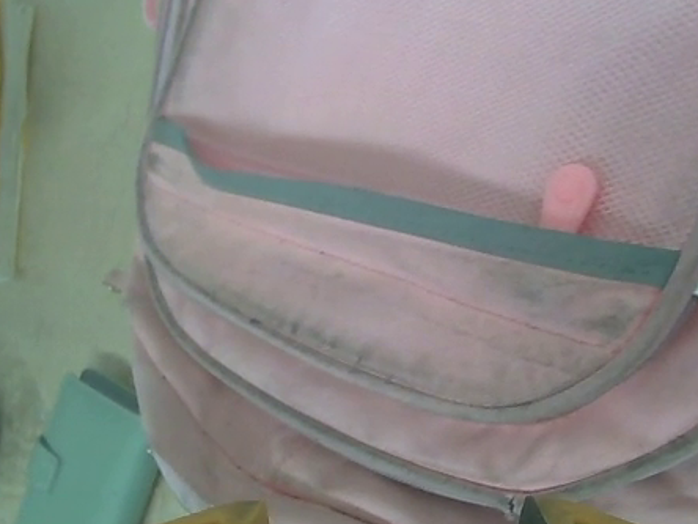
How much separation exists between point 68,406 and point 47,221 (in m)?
0.14

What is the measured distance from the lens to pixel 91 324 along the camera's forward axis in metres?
0.38

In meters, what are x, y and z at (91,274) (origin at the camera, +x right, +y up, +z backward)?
(-0.157, -0.008, -0.390)

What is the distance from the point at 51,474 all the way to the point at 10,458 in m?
0.09

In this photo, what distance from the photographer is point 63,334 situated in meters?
0.40

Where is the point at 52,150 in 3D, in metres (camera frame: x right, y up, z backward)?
(-0.200, 0.075, -0.438)

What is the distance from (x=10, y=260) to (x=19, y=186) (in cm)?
5.3

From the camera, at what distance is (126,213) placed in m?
0.38

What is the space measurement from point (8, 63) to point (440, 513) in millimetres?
465

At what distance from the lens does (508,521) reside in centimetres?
16.6

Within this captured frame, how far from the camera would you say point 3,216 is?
45.1 cm

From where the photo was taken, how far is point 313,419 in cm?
18.5

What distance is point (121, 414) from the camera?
0.33 m

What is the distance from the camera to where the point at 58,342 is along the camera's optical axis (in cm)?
39.9

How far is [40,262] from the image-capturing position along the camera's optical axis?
0.42 metres

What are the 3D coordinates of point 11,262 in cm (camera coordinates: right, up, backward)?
(-23.2, -0.1, -44.4)
